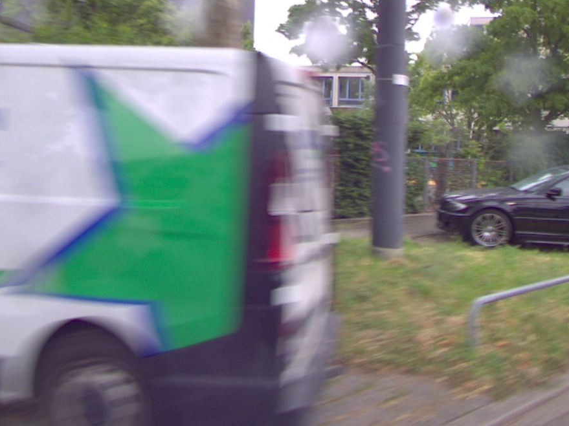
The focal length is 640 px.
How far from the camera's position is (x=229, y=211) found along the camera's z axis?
272cm

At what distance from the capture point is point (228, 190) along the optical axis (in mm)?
2716

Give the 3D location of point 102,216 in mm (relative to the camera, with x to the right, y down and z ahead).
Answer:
(-809, 17, 2809)

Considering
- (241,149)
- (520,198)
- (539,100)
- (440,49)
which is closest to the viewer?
(241,149)

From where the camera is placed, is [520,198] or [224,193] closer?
[224,193]

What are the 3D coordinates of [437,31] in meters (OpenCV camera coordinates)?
(4.70, -5.42, 19.86)

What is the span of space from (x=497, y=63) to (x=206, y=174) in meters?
18.3

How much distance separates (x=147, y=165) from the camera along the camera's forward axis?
2.78 m

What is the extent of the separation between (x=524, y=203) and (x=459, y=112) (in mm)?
33094

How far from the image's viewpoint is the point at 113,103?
110 inches

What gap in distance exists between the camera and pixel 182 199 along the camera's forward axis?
276 cm

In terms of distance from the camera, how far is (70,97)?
111 inches

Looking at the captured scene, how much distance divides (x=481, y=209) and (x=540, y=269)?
2.53 meters

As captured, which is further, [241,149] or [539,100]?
[539,100]

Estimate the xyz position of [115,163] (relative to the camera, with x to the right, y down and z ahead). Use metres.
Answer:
(-0.75, -0.21, 2.80)

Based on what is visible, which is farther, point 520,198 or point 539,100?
point 539,100

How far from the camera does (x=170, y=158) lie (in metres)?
2.76

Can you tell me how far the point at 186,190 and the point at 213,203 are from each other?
0.14 m

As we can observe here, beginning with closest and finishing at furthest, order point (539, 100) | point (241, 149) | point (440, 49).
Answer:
point (241, 149), point (539, 100), point (440, 49)

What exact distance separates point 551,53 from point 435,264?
14624mm

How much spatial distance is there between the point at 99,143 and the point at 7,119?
1.53ft

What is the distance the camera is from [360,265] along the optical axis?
7.51 m

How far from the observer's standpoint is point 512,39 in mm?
18592
